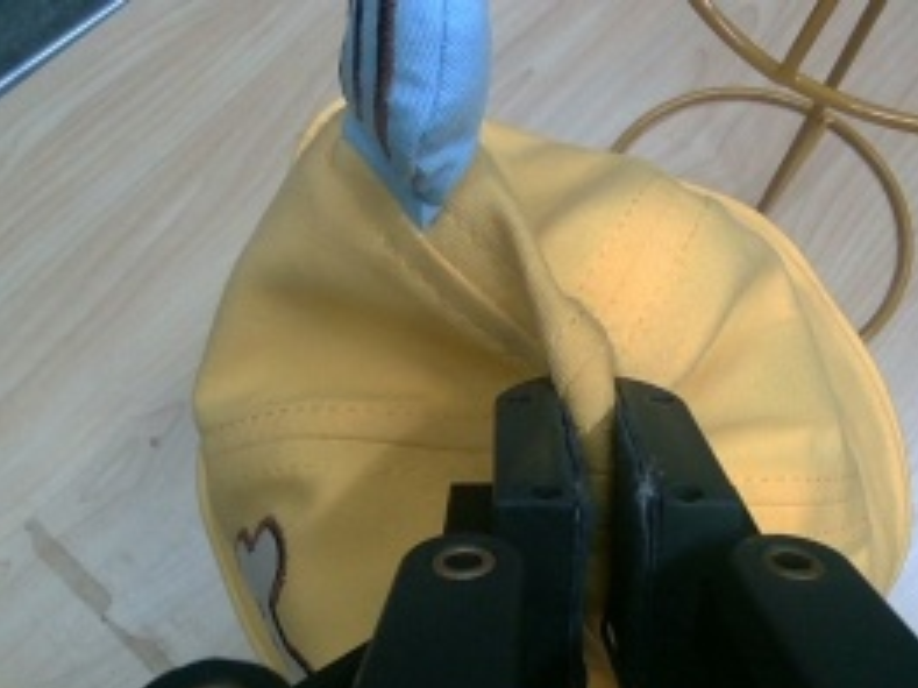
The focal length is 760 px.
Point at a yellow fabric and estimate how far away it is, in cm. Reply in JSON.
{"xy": [588, 274], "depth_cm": 13.7}
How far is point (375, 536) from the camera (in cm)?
12.8
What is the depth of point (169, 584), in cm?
32.8
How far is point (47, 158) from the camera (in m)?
0.38
